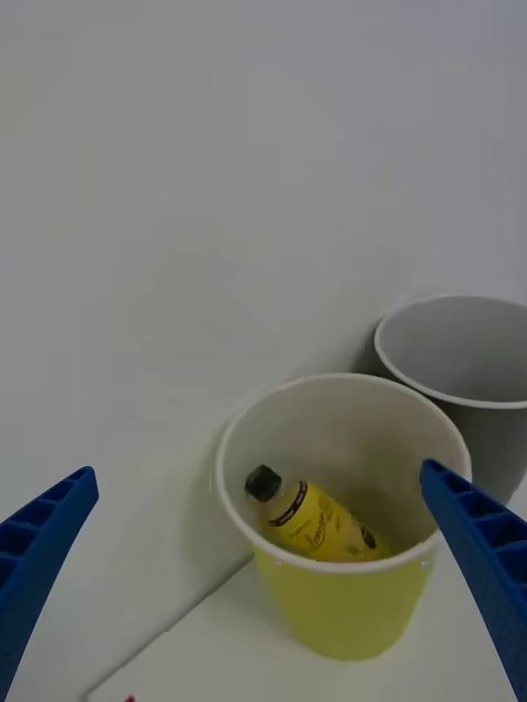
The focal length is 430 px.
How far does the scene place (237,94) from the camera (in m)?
0.311

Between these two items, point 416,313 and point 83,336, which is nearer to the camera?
point 83,336

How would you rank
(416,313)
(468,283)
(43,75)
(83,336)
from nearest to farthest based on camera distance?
(43,75)
(83,336)
(416,313)
(468,283)

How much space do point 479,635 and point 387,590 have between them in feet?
0.700

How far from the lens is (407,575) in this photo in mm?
306

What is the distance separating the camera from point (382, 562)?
283 mm

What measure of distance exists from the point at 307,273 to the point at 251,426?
157 millimetres

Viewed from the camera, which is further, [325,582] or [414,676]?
[414,676]

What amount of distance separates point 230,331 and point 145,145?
15.9cm

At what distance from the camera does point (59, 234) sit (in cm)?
27.0

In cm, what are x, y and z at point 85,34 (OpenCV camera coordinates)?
(-10.1, -18.2, 24.4)

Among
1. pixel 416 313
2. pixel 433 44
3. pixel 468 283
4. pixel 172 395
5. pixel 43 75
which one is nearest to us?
pixel 43 75

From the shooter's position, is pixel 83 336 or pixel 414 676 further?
pixel 414 676

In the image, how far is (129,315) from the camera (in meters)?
0.315

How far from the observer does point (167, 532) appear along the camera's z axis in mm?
418

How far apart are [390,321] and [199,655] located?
1.383 ft

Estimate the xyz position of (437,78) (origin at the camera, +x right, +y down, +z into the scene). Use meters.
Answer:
(0.174, -0.274, 0.425)

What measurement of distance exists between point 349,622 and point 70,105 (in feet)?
1.394

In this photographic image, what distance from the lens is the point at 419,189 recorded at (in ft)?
1.532

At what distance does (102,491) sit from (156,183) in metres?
0.243

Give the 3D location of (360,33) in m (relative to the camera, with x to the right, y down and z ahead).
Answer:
(0.083, -0.268, 0.358)

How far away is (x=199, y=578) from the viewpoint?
48.7cm

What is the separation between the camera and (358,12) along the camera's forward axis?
0.350 meters
